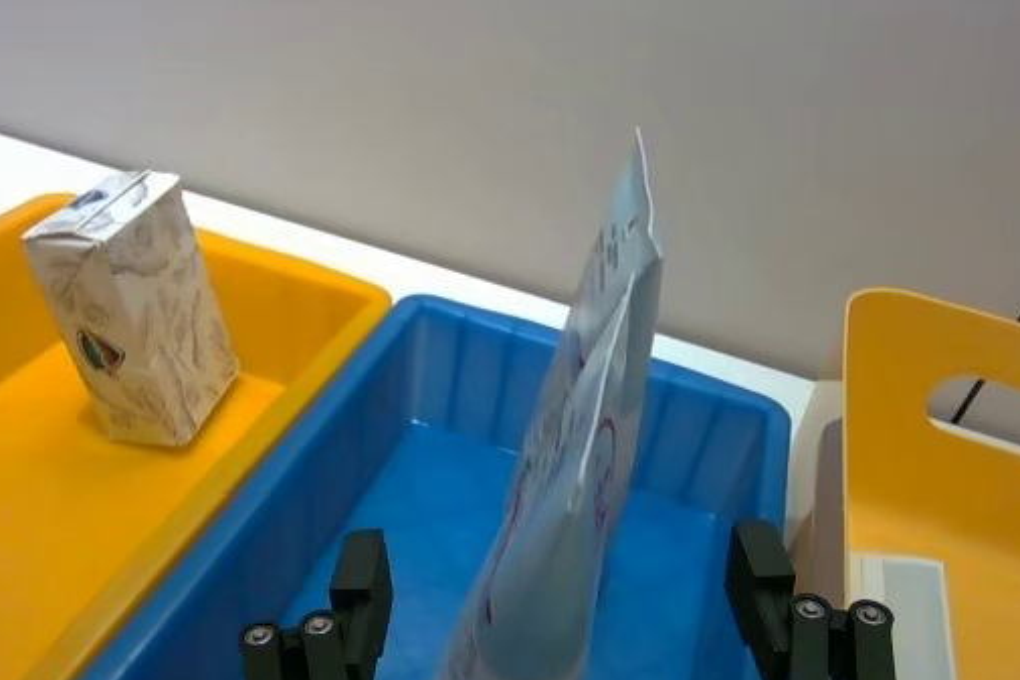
In the real world, how wide is the small cream pack at pixel (118,269)? Answer in inches.
Answer: Just about 2.6 inches.
The large yellow bin at pixel (29,527) or the blue bin at pixel (404,446): which one is nearer the camera?
Answer: It looks like the large yellow bin is nearer.
Please estimate how far the large yellow bin at pixel (29,527) lies from the small cream pack at pixel (118,269). Answer in inches.
Answer: About 4.3 inches.
How long is the small cream pack at pixel (118,269) at its longest point? Answer in inches.
Answer: It's 4.2 inches long.
What depth would a depth sensor at the camera report for the small cream pack at pixel (118,269)? Answer in inches.
Answer: The small cream pack at pixel (118,269) sits about 11.3 inches away.
